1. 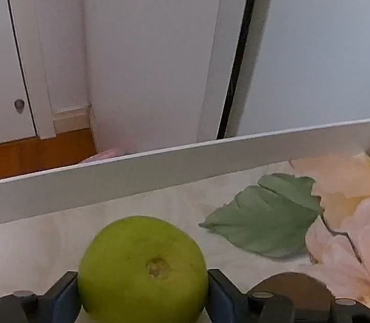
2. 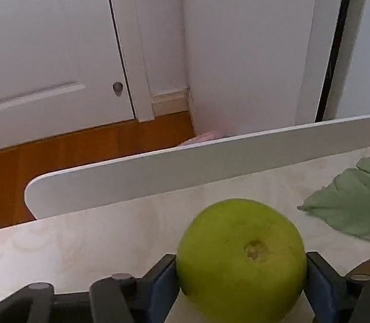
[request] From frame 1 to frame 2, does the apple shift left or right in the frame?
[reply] right
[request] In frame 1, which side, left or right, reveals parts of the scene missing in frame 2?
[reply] right
